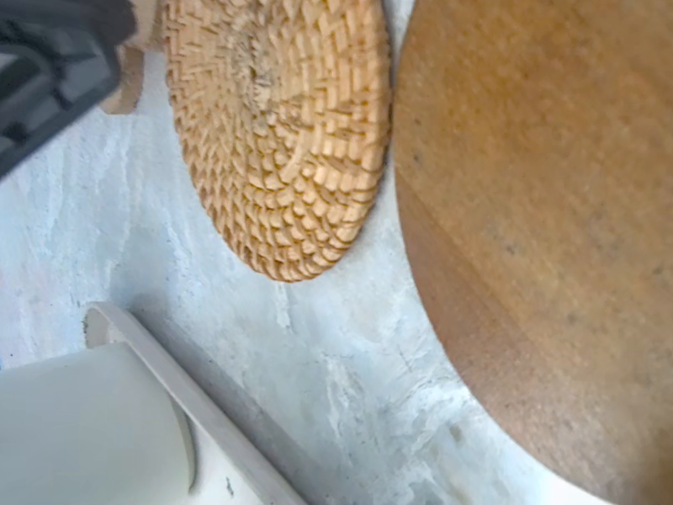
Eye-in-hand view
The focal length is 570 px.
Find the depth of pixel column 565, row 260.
9.4 cm
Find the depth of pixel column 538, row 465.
11.9 cm
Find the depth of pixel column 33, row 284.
47.7 cm
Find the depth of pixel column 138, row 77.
24.9 cm
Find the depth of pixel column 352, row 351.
17.1 cm
